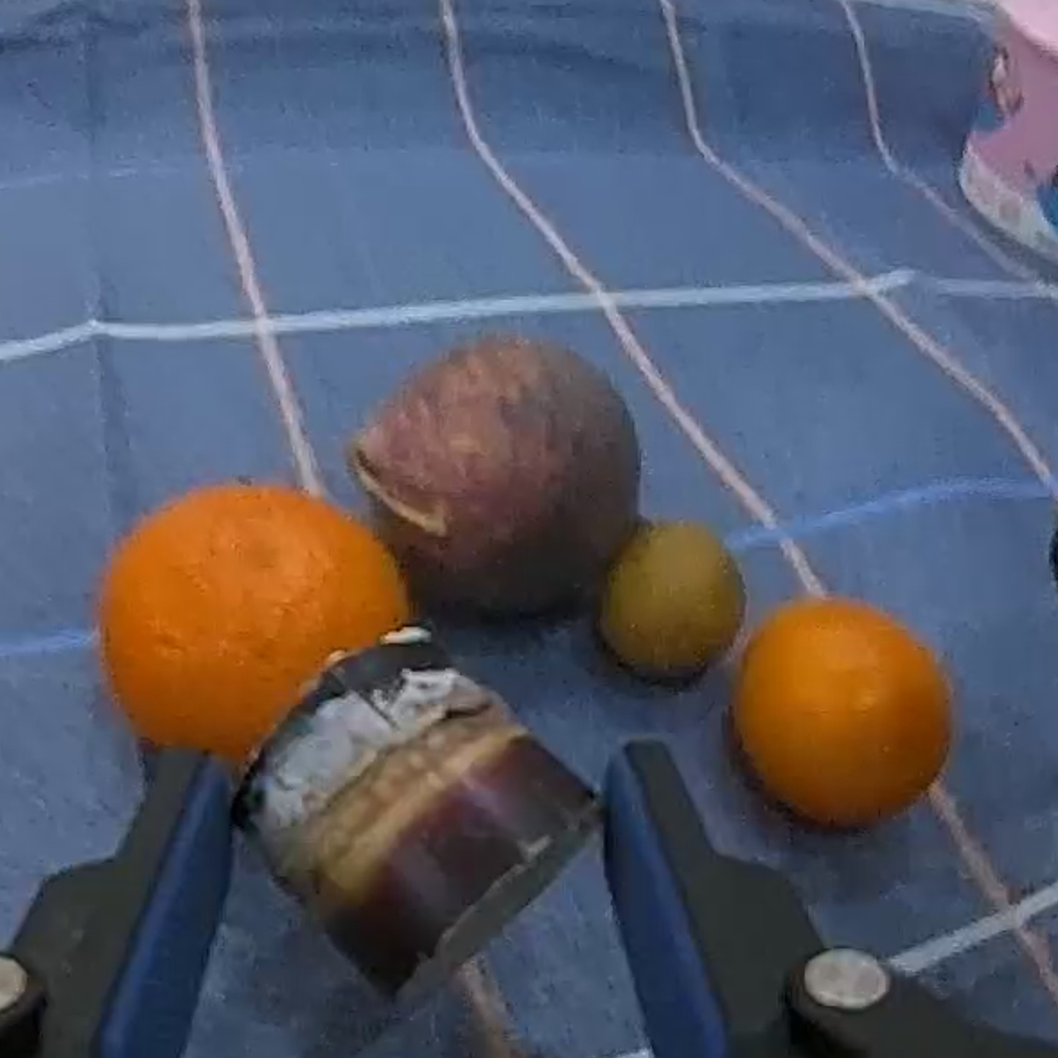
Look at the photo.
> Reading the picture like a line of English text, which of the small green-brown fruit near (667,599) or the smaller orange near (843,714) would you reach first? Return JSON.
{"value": "the small green-brown fruit"}
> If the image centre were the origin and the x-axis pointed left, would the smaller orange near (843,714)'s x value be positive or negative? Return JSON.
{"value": "negative"}
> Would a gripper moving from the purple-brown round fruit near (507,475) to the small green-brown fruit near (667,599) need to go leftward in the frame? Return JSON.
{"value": "no"}
